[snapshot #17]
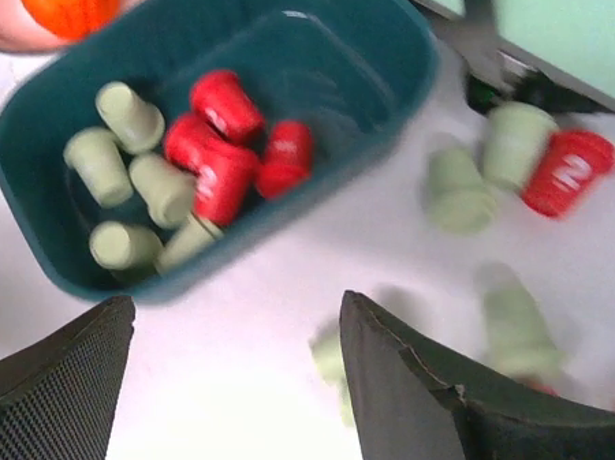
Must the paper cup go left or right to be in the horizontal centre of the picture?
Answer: Right.
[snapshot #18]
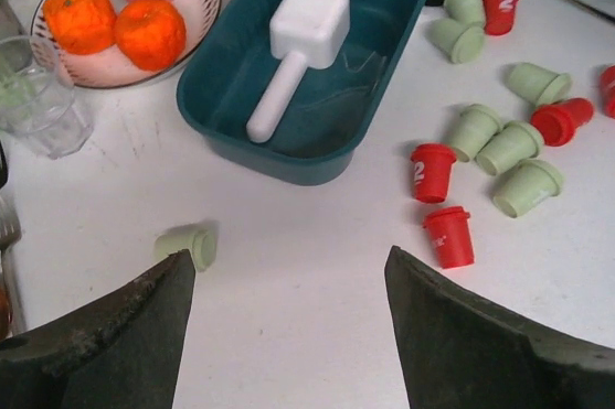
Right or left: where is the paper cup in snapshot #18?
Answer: Right.
